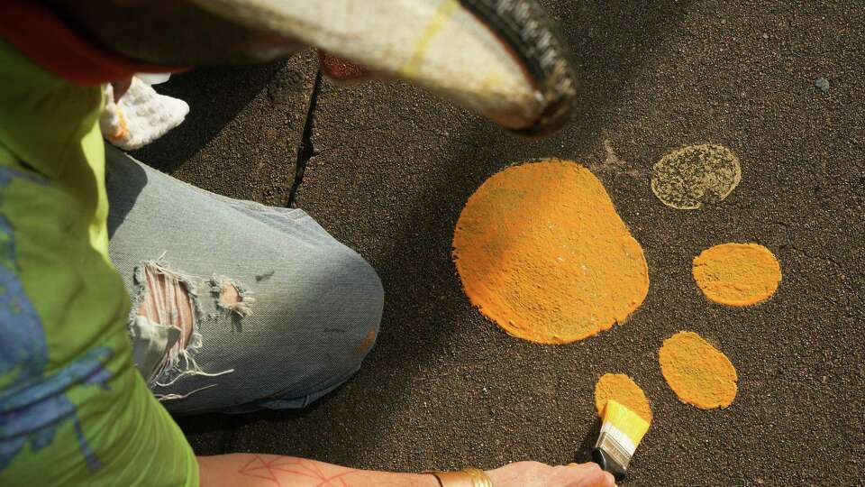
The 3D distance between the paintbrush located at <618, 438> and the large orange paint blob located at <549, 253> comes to 0.231 m.
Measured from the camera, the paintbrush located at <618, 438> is 1.034 m away.
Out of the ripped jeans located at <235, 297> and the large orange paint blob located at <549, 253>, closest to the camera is the ripped jeans.
